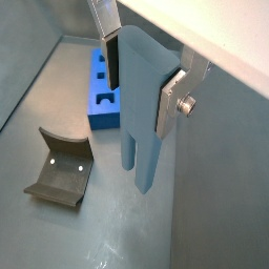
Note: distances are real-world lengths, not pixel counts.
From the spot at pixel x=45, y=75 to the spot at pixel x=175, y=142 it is 47.5 centimeters.
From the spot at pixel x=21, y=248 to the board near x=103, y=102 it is 30.5 centimeters.
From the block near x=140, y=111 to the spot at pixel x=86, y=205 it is 29.0 centimeters.
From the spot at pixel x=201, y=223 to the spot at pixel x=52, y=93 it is 51.0 centimeters.
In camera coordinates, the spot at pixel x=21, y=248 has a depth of 33.3 centimeters.
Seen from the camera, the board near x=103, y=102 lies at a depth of 44.7 centimeters.
